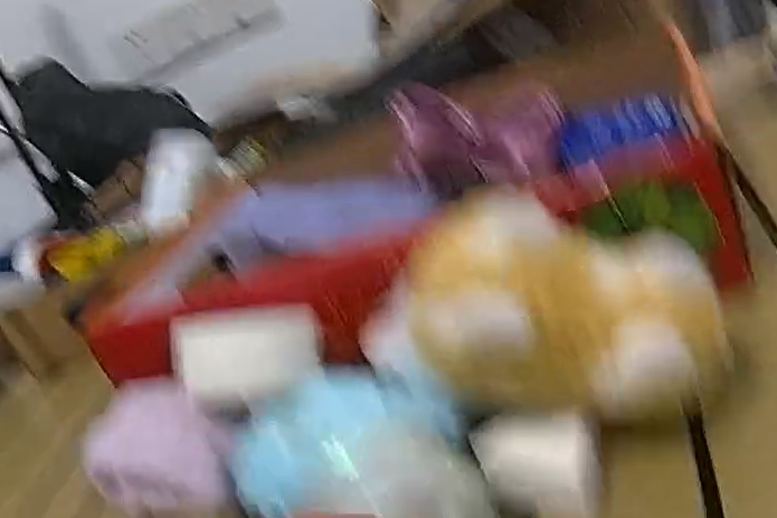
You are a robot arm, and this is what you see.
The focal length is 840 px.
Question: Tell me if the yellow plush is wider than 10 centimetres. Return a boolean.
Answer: false

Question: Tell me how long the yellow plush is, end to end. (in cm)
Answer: 10.0 centimetres

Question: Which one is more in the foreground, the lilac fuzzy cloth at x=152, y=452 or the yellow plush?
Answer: the yellow plush

